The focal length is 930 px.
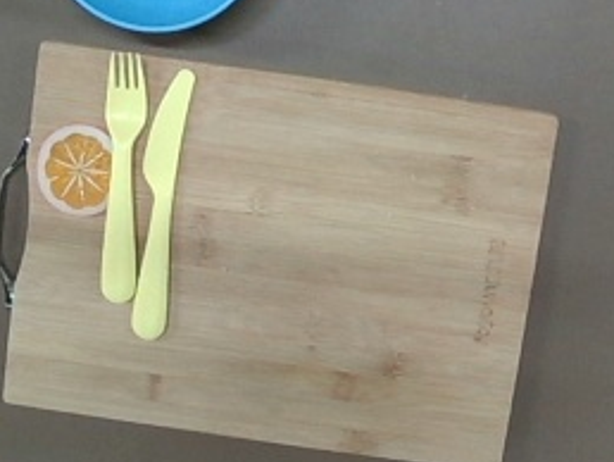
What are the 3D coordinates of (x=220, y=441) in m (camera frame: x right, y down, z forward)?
(-0.057, 0.139, 0.635)

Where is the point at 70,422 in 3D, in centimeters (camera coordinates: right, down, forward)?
(-15.7, 12.6, 63.9)

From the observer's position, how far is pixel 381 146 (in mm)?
580

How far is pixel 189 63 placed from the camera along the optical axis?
1.898 ft

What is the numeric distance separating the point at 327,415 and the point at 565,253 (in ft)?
0.618

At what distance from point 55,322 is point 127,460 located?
106 millimetres

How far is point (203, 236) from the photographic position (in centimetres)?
59.9

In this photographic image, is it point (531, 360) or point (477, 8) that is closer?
point (477, 8)

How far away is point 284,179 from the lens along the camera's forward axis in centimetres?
58.9

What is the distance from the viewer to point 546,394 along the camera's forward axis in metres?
0.616

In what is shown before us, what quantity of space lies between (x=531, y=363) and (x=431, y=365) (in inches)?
2.67

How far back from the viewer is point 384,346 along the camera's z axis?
606 mm

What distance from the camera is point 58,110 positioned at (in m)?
0.589

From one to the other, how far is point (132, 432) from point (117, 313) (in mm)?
85

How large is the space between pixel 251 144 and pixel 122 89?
0.285ft

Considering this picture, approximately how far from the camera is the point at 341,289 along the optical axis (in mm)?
600

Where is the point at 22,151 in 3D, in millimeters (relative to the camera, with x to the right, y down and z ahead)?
(-183, -52, 606)

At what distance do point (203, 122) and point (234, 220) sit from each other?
0.065 m

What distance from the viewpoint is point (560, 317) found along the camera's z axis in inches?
23.86

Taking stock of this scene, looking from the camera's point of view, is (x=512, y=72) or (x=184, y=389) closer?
(x=512, y=72)
